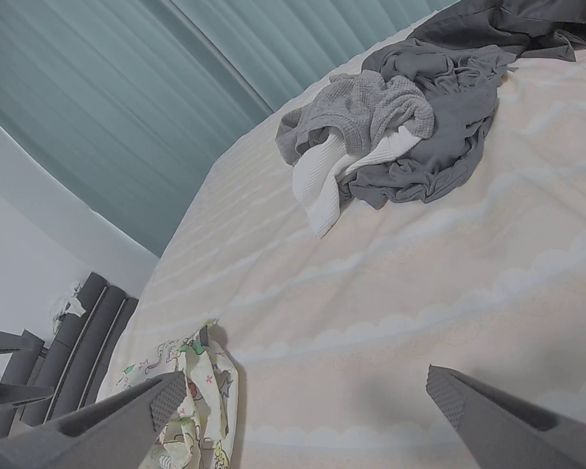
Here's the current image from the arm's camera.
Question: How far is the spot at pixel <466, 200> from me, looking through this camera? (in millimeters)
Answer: 193

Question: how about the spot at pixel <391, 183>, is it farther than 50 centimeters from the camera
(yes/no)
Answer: No

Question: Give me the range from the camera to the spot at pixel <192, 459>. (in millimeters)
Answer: 181

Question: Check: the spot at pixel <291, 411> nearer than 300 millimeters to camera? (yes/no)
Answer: Yes

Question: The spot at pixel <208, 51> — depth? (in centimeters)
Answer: 115.1

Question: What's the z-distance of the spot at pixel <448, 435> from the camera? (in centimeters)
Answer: 10.5

